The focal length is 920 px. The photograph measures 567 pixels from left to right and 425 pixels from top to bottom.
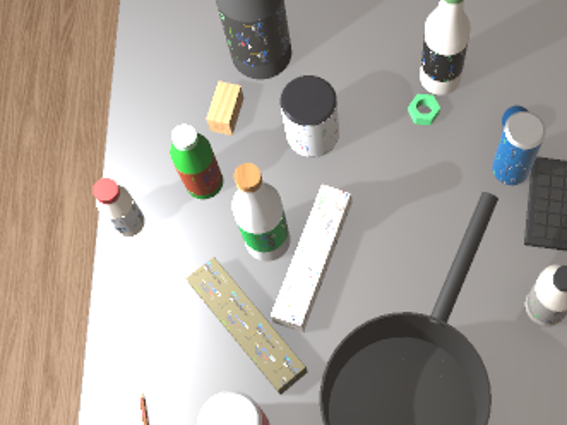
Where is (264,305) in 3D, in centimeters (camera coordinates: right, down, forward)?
(-2.4, 12.3, 123.7)

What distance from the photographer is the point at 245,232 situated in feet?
3.803

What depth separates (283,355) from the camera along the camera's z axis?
1175 millimetres

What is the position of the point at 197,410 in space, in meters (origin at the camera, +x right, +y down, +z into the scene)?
(-0.107, 0.250, 1.198)

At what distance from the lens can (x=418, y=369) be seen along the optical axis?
3.889 ft

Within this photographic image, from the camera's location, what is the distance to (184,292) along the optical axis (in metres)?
1.254

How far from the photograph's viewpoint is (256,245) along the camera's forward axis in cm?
119.9

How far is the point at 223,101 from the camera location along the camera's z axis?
1.303 m

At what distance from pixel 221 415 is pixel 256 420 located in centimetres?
4.0

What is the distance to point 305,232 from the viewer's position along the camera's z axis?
1225mm

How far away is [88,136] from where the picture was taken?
90.02 inches

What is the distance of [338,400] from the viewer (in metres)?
1.182

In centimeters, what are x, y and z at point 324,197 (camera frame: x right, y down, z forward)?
(5.5, -1.9, 124.0)
